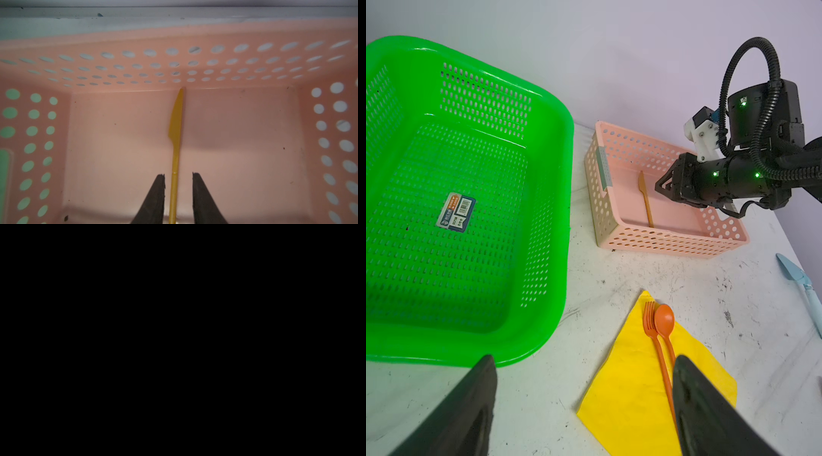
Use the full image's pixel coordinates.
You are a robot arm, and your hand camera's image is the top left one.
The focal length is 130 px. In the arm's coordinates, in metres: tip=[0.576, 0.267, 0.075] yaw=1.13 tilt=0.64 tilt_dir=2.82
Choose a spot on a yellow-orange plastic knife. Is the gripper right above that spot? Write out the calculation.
Yellow-orange plastic knife: at (176, 124)
Where the gripper would land: (179, 165)
Error right in the picture: about -0.003 m
Error up in the picture: about 0.041 m
Picture right, in the arm's axes = (cos(yaw), sin(yaw)) = (cos(1.13), sin(1.13)) = (0.427, 0.904)
Picture up, in the arm's axes = (-sin(yaw), cos(yaw)) = (-0.904, 0.427)
Move = error right * picture right + error up * picture up = -0.003 * (0.427, 0.904) + 0.041 * (-0.904, 0.427) = (-0.038, 0.015) m
Target = tip + move = (0.576, 0.267) + (-0.038, 0.015) = (0.538, 0.282) m
Length of the move = sqrt((-0.038)^2 + 0.015^2) = 0.041 m
Lined up (within 0.02 m)? 0.041 >= 0.02, so no
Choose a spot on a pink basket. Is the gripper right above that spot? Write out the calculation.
Pink basket: at (174, 58)
Where the gripper would land: (179, 165)
Error right in the picture: about 0.001 m
Error up in the picture: about 0.081 m
Picture right, in the arm's axes = (cos(yaw), sin(yaw)) = (cos(1.13), sin(1.13)) = (0.427, 0.904)
Picture up, in the arm's axes = (-sin(yaw), cos(yaw)) = (-0.904, 0.427)
Move = error right * picture right + error up * picture up = 0.001 * (0.427, 0.904) + 0.081 * (-0.904, 0.427) = (-0.073, 0.035) m
Target = tip + move = (0.576, 0.267) + (-0.073, 0.035) = (0.503, 0.302) m
Length of the move = sqrt((-0.073)^2 + 0.035^2) = 0.081 m
Lined up (within 0.02 m)? 0.081 >= 0.02, so no
